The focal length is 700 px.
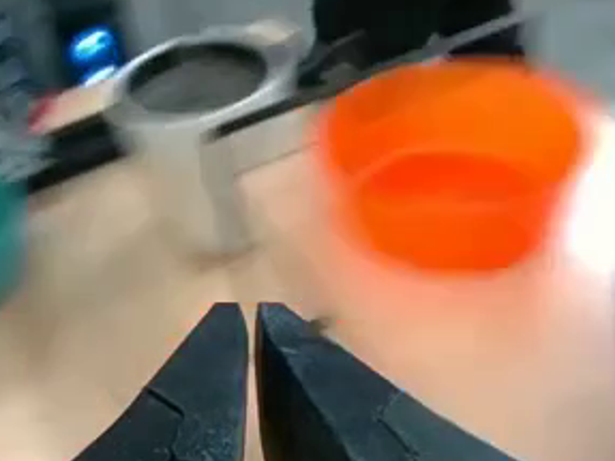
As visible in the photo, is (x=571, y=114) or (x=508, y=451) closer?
(x=508, y=451)

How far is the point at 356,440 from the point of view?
6.8 cm

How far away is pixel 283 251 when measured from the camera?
0.342 m

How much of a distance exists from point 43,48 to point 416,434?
2.007 m

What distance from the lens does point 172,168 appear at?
493 mm

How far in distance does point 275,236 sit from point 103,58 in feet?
5.803

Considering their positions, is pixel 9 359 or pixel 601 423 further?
pixel 9 359

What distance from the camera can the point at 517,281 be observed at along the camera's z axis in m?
0.313

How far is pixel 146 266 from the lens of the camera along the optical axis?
0.567 metres

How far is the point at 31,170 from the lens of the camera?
2.169ft

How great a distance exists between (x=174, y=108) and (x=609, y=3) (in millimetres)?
2718

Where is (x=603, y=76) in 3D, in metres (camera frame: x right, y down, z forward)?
(0.943, -0.504, 2.452)

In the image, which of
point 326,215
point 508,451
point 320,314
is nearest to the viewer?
point 508,451

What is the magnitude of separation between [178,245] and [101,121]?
22.9 centimetres

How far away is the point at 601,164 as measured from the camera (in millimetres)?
373

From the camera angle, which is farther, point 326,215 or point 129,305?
point 129,305

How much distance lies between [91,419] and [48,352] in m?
0.078

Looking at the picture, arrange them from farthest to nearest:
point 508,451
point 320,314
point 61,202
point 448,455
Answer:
point 61,202 > point 320,314 > point 508,451 > point 448,455

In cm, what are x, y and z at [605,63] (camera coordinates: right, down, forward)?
(97.1, -55.7, 250.6)

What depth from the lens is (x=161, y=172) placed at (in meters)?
0.502

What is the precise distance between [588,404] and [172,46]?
0.413 meters

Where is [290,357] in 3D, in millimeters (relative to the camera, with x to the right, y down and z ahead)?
(-2, 15, 86)

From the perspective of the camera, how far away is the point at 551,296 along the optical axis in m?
0.305
